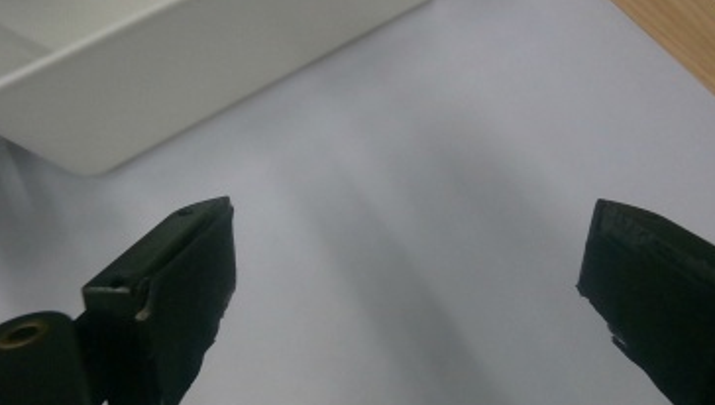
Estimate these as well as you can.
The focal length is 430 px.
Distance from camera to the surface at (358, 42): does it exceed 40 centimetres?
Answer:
No
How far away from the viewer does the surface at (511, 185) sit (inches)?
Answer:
That's 10.1 inches.
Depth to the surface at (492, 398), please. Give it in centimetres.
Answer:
I'd say 21.6 centimetres.
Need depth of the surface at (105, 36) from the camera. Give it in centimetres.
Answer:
Its depth is about 17.1 centimetres.
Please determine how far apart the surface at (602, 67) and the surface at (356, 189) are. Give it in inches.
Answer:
About 7.4 inches.
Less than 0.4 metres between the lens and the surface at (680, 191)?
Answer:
Yes
